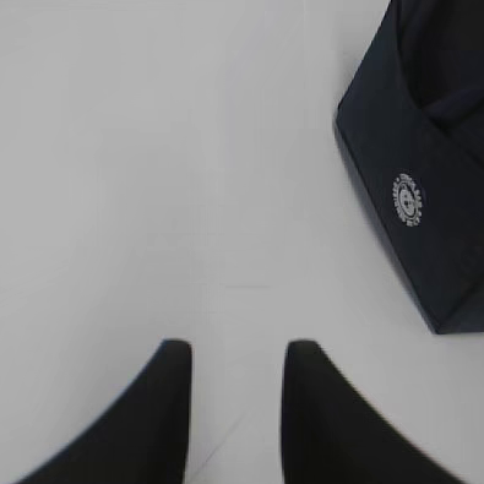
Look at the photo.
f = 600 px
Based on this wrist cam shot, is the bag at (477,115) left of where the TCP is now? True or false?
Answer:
False
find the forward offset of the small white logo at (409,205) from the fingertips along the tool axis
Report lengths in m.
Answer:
The small white logo at (409,205) is 0.259 m ahead.
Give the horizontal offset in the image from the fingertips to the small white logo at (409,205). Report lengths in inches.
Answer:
Around 4.4 in right.
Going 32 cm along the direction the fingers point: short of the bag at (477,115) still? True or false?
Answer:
False
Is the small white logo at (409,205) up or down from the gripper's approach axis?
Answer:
In gripper coordinates, pointing straight at the small white logo at (409,205) requires the gripper to move down.
